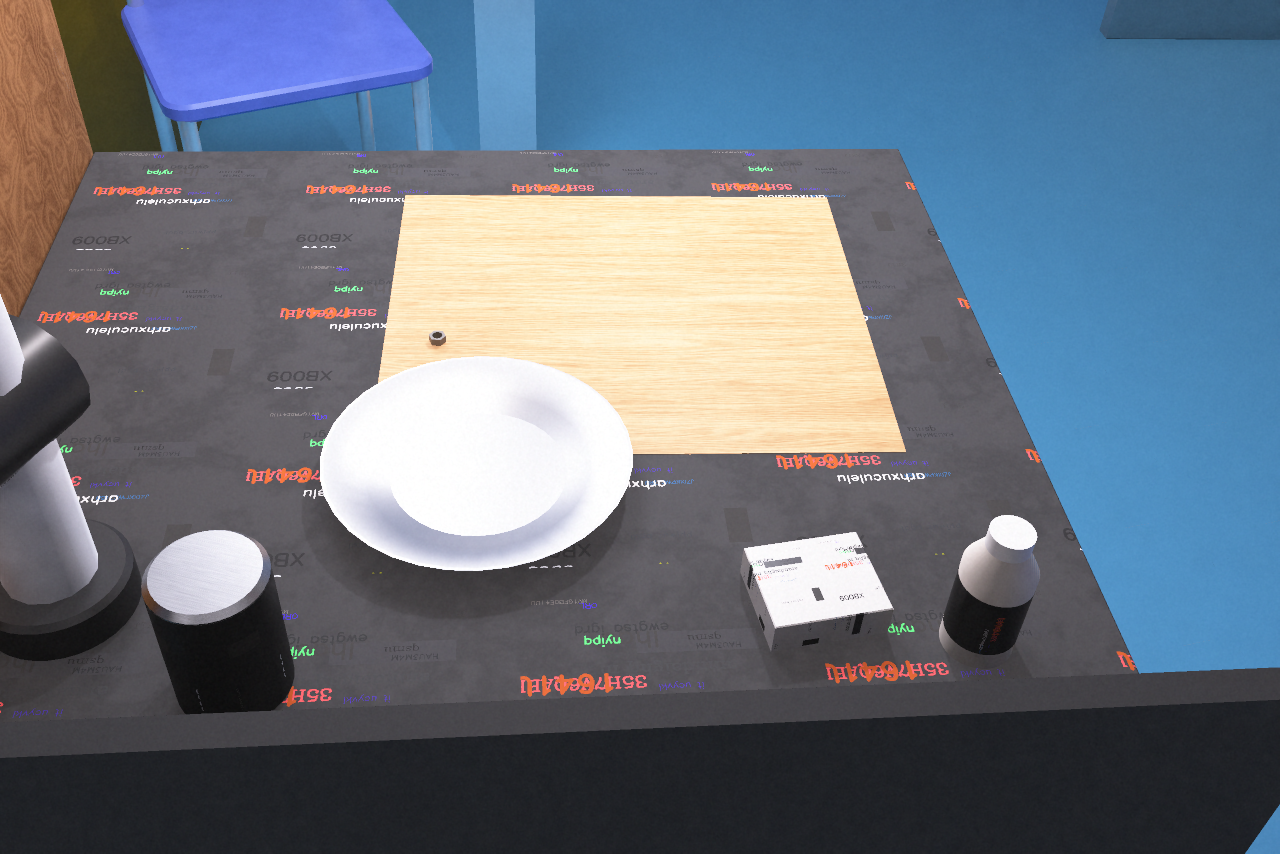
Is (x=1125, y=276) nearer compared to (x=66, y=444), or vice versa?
(x=66, y=444)

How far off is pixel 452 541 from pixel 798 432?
298mm

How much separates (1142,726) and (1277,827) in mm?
1166

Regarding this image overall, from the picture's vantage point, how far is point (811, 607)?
2.806 feet

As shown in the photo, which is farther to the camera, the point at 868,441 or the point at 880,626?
the point at 868,441

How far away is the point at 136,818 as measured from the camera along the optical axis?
2.078 ft

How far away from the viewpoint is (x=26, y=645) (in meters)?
0.812

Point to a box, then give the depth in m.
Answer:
(815, 591), 0.866 m

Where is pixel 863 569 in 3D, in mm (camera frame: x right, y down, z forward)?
(156, 99, 883)

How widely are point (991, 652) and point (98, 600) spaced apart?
58.8 centimetres

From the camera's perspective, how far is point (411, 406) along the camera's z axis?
1.011 meters

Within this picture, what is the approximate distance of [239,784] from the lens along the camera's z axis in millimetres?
621

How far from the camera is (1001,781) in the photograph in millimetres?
679

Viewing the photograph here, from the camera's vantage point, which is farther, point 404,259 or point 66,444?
point 404,259

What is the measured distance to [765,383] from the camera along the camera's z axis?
1.069m

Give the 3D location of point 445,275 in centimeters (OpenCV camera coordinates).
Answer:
(-17.9, -13.9, 116.4)

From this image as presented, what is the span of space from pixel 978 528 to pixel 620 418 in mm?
286

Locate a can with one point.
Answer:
[219,623]

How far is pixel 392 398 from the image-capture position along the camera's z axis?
1.009m
